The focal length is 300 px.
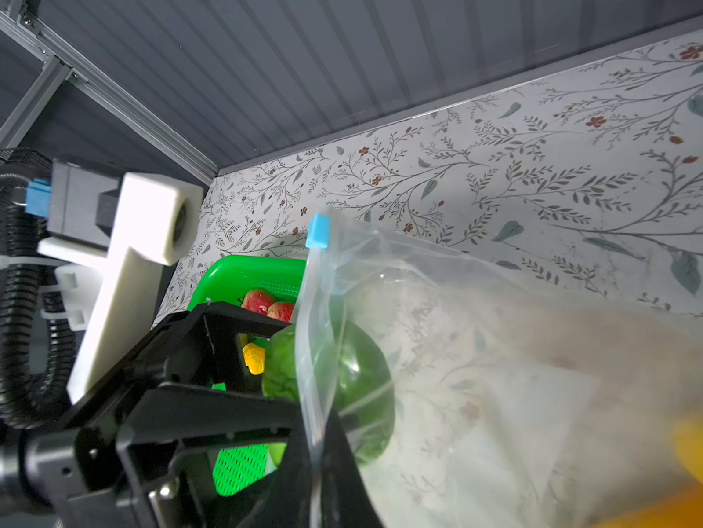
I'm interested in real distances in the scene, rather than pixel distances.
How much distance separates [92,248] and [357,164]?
45.6 cm

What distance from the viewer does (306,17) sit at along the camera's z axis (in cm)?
42.5

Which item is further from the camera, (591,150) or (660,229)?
(591,150)

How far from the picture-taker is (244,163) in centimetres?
73.3

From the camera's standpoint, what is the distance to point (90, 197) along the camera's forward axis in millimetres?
97

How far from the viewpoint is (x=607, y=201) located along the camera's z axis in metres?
0.32

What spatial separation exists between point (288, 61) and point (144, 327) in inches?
19.79

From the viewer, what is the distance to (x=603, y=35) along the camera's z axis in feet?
1.29

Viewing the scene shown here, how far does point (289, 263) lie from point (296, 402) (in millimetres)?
264

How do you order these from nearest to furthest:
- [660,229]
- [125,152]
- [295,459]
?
[295,459], [660,229], [125,152]

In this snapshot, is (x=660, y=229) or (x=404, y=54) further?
(x=404, y=54)

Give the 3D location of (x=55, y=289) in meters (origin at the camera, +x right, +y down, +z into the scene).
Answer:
(-0.126, 0.010, 0.111)

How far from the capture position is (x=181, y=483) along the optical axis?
0.323ft

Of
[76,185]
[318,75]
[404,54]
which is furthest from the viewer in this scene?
[318,75]

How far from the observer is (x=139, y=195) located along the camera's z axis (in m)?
0.10

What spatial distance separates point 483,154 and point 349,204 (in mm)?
200

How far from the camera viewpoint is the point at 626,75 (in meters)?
0.36

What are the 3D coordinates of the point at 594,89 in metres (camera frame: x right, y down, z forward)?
(0.272, -0.186, 0.367)

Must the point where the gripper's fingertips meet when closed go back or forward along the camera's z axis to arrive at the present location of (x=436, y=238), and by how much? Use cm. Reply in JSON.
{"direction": "forward", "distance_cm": 29.5}

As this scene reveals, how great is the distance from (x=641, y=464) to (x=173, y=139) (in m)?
0.94

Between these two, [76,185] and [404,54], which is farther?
[404,54]

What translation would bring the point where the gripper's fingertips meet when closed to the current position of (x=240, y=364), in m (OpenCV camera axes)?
(-0.056, 0.008, 0.079)

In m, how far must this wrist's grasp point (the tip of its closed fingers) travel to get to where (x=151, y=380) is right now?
0.07

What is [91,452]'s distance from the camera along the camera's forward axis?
0.297 feet

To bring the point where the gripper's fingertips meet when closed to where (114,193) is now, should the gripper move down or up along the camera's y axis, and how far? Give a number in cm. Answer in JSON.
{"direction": "up", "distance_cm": 7.2}

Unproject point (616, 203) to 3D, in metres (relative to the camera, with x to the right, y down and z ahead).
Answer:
(0.250, -0.055, 0.314)

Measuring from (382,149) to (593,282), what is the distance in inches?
12.90
